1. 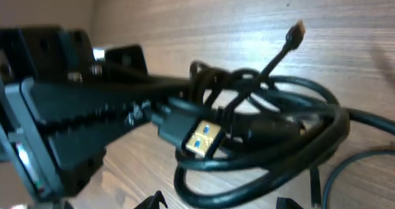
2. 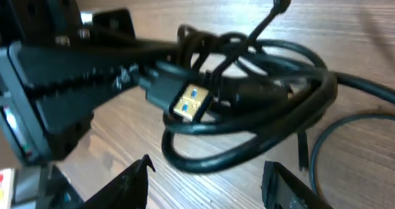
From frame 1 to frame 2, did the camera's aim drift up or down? Down
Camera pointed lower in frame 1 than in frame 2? No
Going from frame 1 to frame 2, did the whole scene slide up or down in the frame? Up
